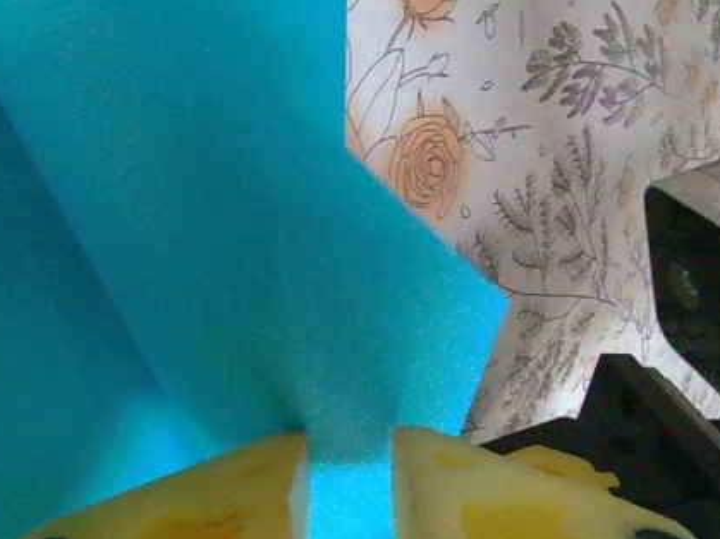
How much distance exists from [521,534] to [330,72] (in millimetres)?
74

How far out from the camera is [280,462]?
0.082m

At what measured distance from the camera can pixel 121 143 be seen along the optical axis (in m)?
0.074

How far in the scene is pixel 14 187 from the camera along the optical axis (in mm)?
76

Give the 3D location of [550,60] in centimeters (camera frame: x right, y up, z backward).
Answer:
(5.0, 5.5, -17.4)

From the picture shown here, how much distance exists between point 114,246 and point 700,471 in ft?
0.418

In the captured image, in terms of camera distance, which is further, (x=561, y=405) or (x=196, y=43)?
(x=561, y=405)

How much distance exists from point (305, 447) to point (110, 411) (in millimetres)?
27

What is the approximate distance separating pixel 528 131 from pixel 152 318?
120 millimetres

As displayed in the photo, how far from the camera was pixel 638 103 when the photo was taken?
0.227 metres

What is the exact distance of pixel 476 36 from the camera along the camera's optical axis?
0.481ft

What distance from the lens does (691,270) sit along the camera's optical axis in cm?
13.0

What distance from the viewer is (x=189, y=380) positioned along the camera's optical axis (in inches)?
3.70

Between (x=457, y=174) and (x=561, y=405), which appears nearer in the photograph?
(x=457, y=174)

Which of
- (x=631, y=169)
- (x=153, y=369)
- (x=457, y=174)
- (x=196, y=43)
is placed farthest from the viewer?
(x=631, y=169)

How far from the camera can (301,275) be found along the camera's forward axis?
0.293 ft

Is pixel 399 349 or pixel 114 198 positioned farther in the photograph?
pixel 399 349

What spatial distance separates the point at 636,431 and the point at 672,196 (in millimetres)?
63

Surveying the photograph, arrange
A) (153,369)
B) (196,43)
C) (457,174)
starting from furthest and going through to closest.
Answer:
(457,174) → (153,369) → (196,43)

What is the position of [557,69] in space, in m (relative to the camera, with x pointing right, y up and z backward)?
(0.053, 0.054, -0.179)

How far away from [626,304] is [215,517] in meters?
0.227

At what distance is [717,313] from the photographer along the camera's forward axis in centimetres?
12.7

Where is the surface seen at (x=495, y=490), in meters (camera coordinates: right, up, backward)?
(0.015, -0.024, -0.075)
